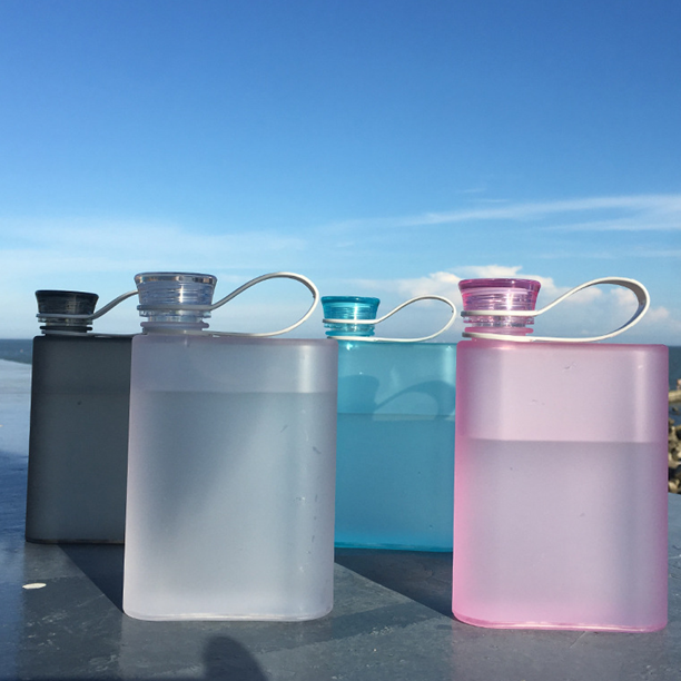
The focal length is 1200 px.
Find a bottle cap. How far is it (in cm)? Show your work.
Position in the image: (175, 296)
Edges: (139, 295), (211, 297)
Size in pixels = √((211 − 139)² + (297 − 295)²) = 72 px
True size ≈ 4.0 cm
Depth = focal length × true size / size in pixels = 1200 × 4.0 / 72 = 66.7 cm
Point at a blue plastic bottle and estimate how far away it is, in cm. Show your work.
Position in the image: (391, 434)
Edges: (375, 298), (406, 548)
Size in pixels = √((406 − 375)² + (548 − 298)²) = 252 px
True size ≈ 16.8 cm
Depth = focal length × true size / size in pixels = 1200 × 16.8 / 252 = 80.0 cm
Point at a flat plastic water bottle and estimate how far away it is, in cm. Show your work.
Position in the image: (556, 471)
Edges: (536, 284), (573, 628)
Size in pixels = √((573 − 536)² + (628 − 284)²) = 346 px
True size ≈ 18.4 cm
Depth = focal length × true size / size in pixels = 1200 × 18.4 / 346 = 63.8 cm
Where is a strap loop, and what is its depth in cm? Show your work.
Position in the image: (525, 313)
Edges: (463, 333), (648, 297)
Size in pixels = √((648 − 463)² + (333 − 297)²) = 188 px
True size ≈ 10.5 cm
Depth = focal length × true size / size in pixels = 1200 × 10.5 / 188 = 67.0 cm
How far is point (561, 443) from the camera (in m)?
0.635
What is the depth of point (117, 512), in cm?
78.1
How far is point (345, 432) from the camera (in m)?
0.801
